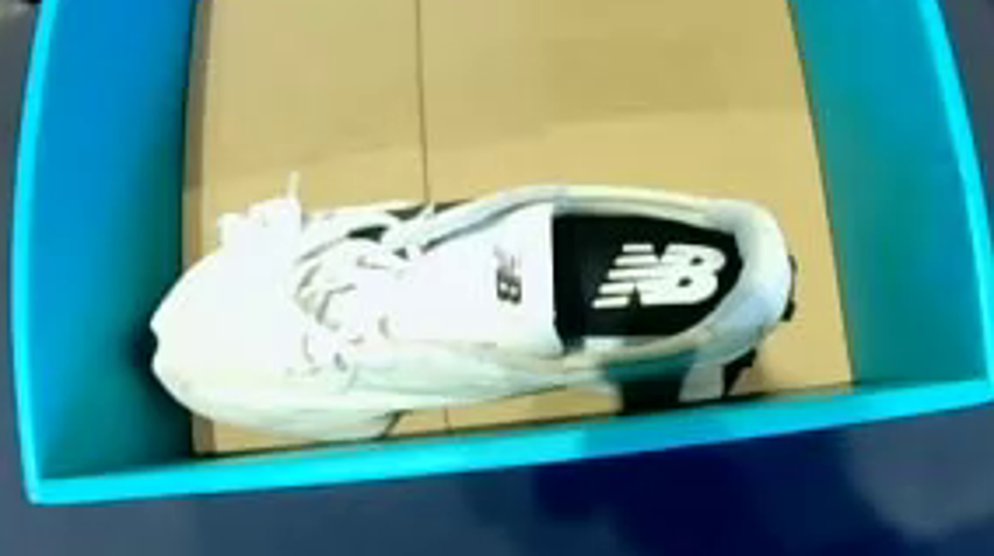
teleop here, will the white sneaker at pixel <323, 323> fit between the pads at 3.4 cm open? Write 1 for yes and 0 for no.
0
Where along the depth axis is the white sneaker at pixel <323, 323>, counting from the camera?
27.5 cm
